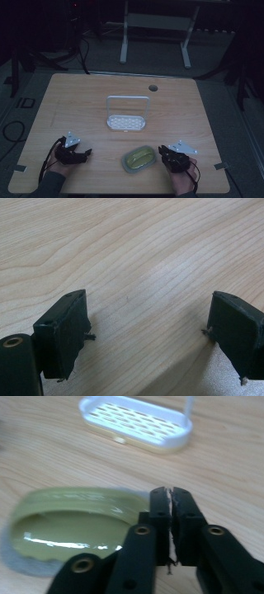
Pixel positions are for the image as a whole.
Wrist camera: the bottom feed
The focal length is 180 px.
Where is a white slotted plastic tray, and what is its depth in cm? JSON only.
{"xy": [137, 422], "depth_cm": 25.4}
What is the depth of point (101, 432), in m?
0.26
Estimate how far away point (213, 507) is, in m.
0.19
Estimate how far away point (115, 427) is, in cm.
24.4
